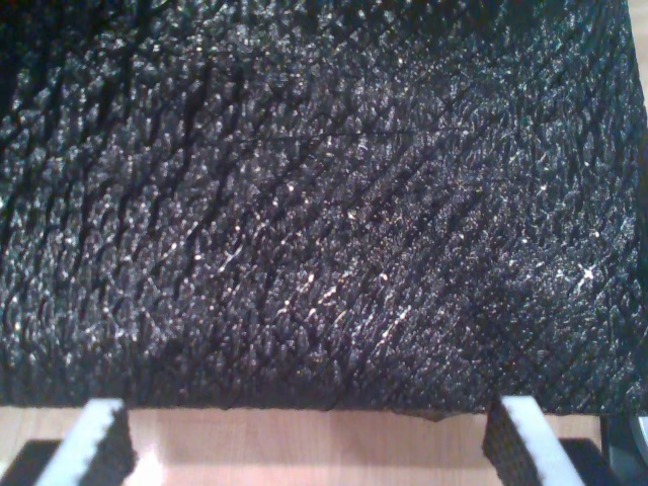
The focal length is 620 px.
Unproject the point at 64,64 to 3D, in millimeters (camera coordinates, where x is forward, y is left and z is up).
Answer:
(235, 98, 69)

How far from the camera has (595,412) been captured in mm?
243

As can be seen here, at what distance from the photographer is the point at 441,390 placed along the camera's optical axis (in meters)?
0.229

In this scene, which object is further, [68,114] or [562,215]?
[562,215]

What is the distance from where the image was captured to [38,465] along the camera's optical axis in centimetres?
11.0

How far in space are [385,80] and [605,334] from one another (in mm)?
136

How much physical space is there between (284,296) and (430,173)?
7.9cm

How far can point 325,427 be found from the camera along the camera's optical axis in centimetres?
31.1

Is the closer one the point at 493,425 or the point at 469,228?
the point at 493,425

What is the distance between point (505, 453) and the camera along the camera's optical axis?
11.5 centimetres

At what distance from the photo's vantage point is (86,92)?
23.2 centimetres

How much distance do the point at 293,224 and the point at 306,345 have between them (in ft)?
0.148

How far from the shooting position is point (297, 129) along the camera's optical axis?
242 mm

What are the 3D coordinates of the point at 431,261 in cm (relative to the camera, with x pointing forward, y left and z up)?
(23.8, -4.1, -0.5)

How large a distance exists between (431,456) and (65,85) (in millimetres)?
242

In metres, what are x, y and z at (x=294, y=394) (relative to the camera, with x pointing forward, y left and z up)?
(0.219, 0.011, -0.052)

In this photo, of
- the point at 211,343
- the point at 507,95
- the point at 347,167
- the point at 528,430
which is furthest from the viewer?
the point at 507,95

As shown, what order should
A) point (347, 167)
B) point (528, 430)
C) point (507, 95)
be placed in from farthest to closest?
point (507, 95), point (347, 167), point (528, 430)

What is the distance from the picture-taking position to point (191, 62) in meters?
0.244

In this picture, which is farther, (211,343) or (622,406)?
(622,406)

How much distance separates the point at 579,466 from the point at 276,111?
174 mm

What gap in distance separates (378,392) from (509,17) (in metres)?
0.183

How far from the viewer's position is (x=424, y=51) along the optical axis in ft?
0.886
